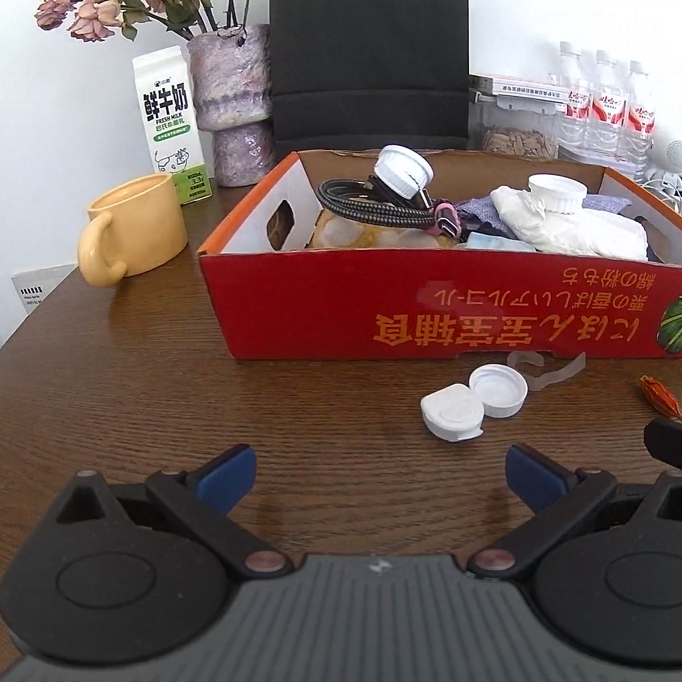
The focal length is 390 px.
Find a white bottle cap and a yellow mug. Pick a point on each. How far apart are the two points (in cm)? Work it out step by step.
White bottle cap: pixel (451, 413), depth: about 17.4 cm
Yellow mug: pixel (134, 231), depth: about 29.3 cm
Offset across the image: about 29.0 cm
Depth offset = 29.3 - 17.4 = 11.9 cm
Distance = sqrt(offset across the image^2 + depth offset^2) = sqrt(29.0^2 + 11.9^2) = 31.3 cm
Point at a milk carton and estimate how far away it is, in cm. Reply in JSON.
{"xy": [163, 79], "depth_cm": 35.1}
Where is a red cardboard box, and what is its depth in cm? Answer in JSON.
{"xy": [291, 301], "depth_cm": 19.0}
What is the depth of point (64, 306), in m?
0.290
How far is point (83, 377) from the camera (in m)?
0.214
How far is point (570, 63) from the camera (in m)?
0.407
